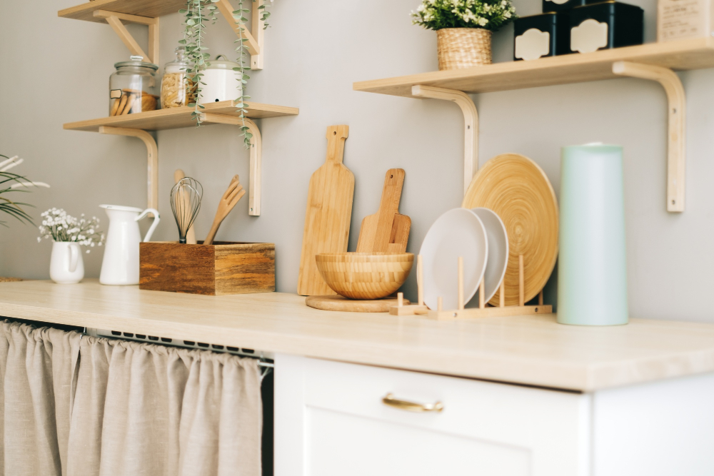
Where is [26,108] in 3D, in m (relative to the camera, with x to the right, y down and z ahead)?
(-1.36, -0.53, 2.89)

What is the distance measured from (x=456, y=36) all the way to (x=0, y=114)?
7.59 ft

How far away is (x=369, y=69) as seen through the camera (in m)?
1.84

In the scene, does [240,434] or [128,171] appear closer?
[240,434]

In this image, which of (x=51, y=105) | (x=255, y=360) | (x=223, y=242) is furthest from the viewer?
(x=51, y=105)

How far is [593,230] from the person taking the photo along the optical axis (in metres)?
1.27

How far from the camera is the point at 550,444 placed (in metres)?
0.92

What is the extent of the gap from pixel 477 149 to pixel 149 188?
4.09ft

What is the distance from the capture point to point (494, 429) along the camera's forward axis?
98 cm

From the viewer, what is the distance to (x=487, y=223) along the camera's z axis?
1518 mm

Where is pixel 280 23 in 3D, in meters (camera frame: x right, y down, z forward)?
(-0.22, -0.62, 2.04)

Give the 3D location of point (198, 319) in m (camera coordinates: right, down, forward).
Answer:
(-0.32, 0.16, 1.40)

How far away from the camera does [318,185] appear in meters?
1.91

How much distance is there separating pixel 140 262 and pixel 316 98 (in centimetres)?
71

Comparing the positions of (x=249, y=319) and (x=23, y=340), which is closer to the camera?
(x=249, y=319)

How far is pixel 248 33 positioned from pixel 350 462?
1.32m

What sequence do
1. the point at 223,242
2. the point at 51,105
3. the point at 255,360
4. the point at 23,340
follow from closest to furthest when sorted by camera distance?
the point at 255,360 < the point at 23,340 < the point at 223,242 < the point at 51,105

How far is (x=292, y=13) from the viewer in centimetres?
202

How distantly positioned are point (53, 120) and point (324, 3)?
139cm

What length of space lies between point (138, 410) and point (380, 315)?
542mm

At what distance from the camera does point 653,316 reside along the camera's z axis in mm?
1396

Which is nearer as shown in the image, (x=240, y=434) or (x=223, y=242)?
(x=240, y=434)

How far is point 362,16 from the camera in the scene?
1857 millimetres
